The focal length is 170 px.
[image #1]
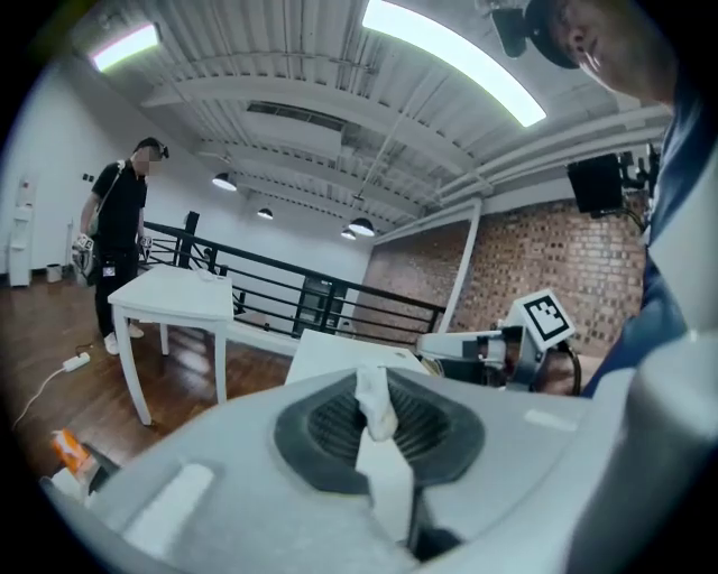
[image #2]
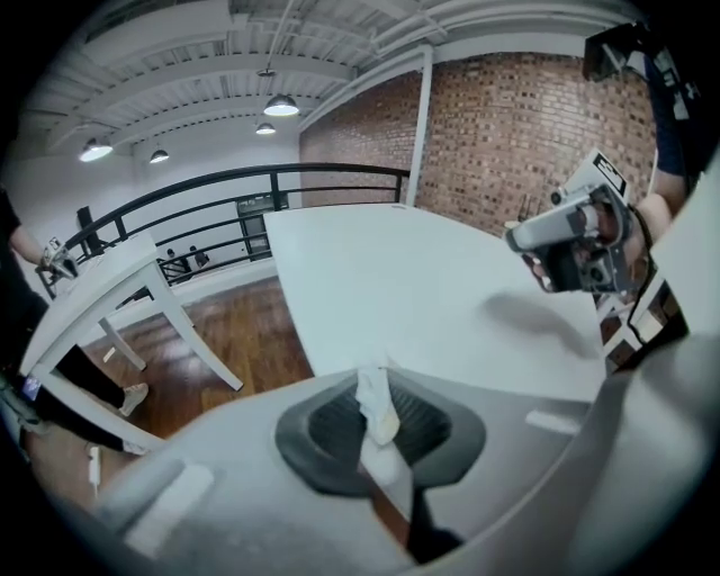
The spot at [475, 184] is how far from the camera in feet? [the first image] 5.6 feet from the camera.
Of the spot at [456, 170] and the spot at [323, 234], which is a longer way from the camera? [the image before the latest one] the spot at [323, 234]
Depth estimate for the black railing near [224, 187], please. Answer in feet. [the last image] 11.3 feet, roughly.
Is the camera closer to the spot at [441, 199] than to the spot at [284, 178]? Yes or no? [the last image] yes
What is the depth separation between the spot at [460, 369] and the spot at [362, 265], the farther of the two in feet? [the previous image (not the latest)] 19.3 feet farther.
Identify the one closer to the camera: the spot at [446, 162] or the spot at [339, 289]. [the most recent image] The spot at [339, 289] is closer.
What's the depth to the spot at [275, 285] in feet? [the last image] Around 4.7 feet.
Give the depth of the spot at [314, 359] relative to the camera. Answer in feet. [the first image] The depth is 1.9 feet.
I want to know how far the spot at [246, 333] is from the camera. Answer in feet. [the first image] Maybe 5.2 feet.
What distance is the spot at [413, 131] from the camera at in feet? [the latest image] Maybe 5.3 feet.
